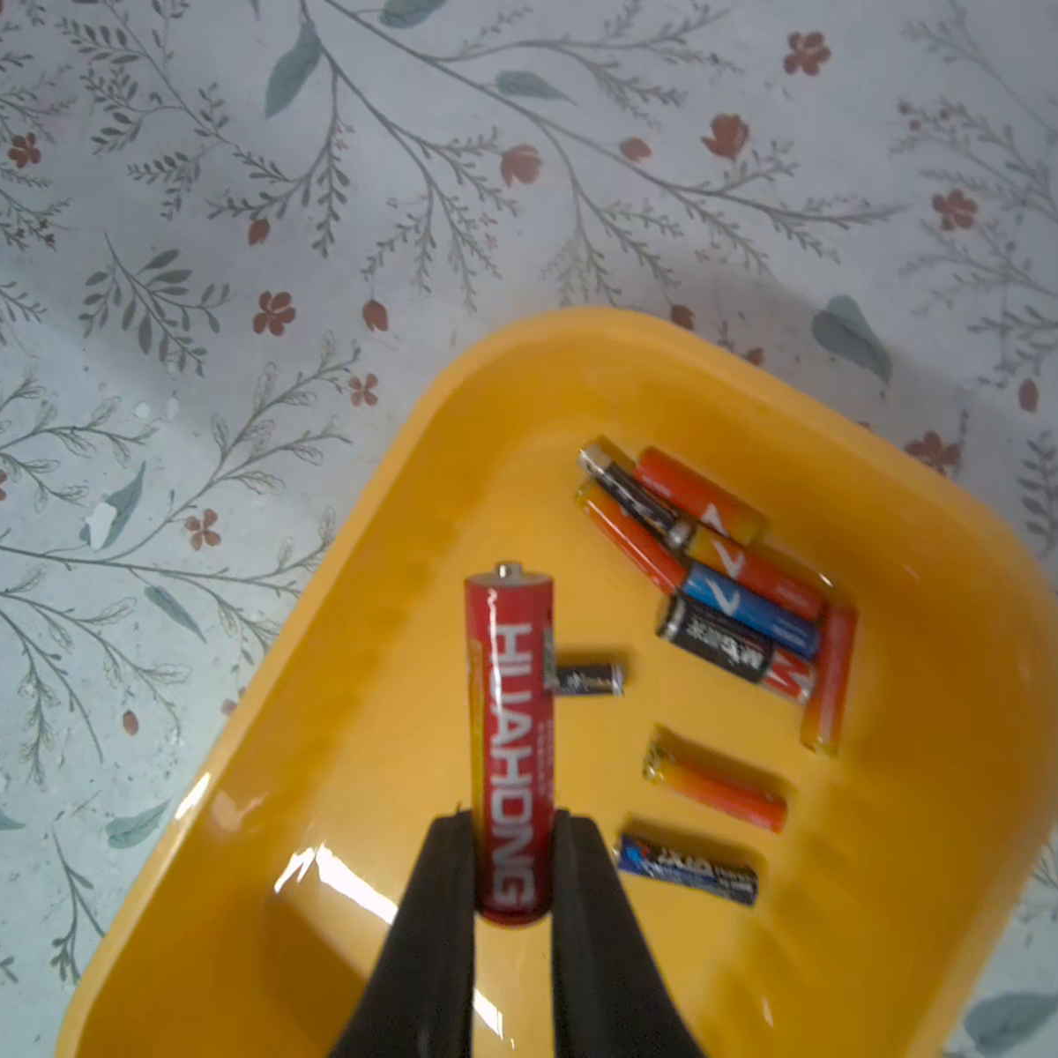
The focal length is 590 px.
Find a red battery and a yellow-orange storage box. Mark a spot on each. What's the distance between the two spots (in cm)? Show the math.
Red battery: at (510, 733), depth ~ 8.2 cm
Yellow-orange storage box: at (1001, 586), depth ~ 13.5 cm
Gap in the image plane ~ 11.3 cm
Depth gap = 13.5 - 8.2 = 5.3 cm
Distance = sqrt(gap in the image plane**2 + depth gap**2) = sqrt(11.3**2 + 5.3**2) = 12.5 cm
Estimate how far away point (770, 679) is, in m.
0.19
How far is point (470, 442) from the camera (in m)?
0.18
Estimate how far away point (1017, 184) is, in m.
0.21
